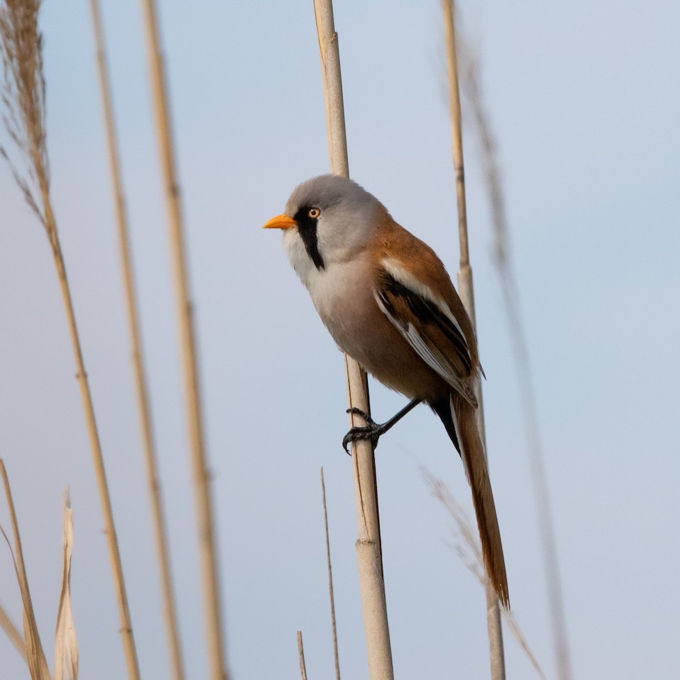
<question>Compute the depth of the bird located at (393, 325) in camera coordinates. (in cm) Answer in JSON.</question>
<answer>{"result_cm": 44.1}</answer>
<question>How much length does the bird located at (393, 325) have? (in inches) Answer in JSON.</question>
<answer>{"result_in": 5.7}</answer>
